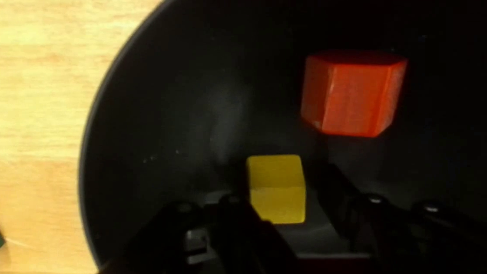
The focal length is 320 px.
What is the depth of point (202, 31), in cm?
11.0
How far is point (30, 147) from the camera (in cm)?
17.1
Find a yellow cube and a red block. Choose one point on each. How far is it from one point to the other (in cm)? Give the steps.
Yellow cube: pixel (276, 189), depth ≈ 14.0 cm
Red block: pixel (354, 97), depth ≈ 12.0 cm
Gap in the image plane ≈ 4.5 cm
Depth gap = 14.0 - 12.0 = 2.0 cm
Straight-line distance = sqrt(gap in the image plane^2 + depth gap^2) = sqrt(4.5^2 + 2.0^2) = 4.9 cm
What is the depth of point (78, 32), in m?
0.151
